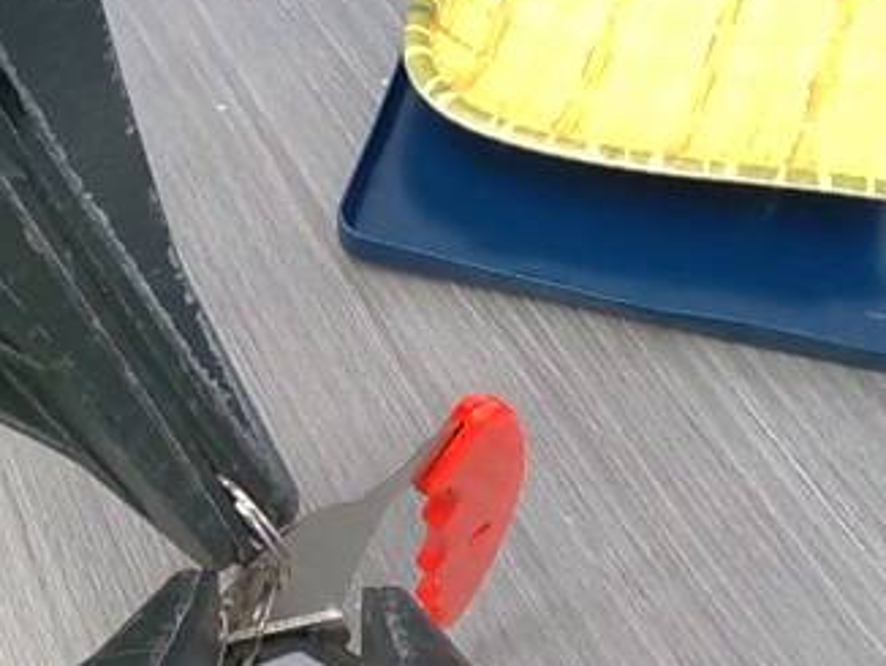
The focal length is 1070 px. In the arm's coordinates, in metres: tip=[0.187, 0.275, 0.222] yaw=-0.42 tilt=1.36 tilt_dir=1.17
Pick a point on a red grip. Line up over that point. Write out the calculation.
Red grip: pixel (471, 487)
Where the gripper would land: (295, 648)
Offset right in the image ≈ 0.031 m
Offset up in the image ≈ 0.040 m
Image right, in the arm's axes = (cos(yaw), sin(yaw)) = (cos(-0.42), sin(-0.42)) = (0.913, -0.408)
Image up, in the arm's axes = (-sin(yaw), cos(yaw)) = (0.408, 0.913)
Move = offset right × image right + offset up × image up = 0.031 × (0.913, -0.408) + 0.040 × (0.408, 0.913) = (0.045, 0.024) m
New position = tip + move = (0.187, 0.275) + (0.045, 0.024) = (0.232, 0.299) m
Length of the move = √(0.045² + 0.024²) = 0.051 m
Lined up to begin with (within 0.02 m)? 0.051 ≥ 0.02, so no
